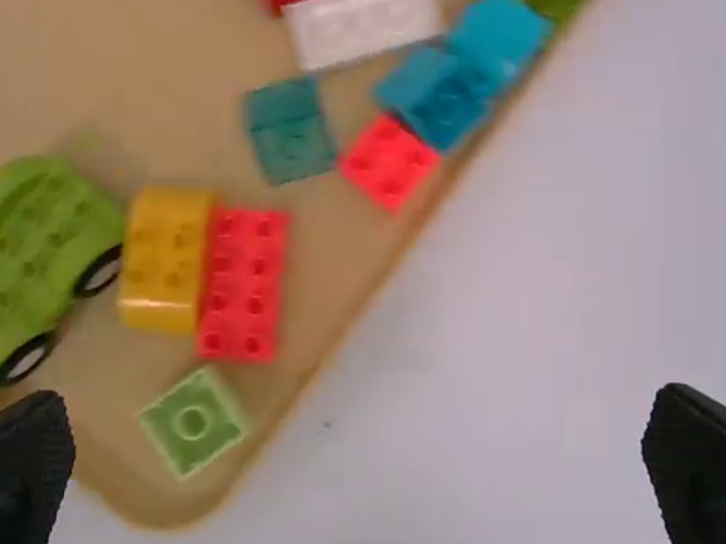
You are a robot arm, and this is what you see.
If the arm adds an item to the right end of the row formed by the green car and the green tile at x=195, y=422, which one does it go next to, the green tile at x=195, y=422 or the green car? the green tile
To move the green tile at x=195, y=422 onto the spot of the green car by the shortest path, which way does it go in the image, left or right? left
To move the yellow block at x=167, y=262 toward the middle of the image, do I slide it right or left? right
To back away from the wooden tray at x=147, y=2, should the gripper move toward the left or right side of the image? right
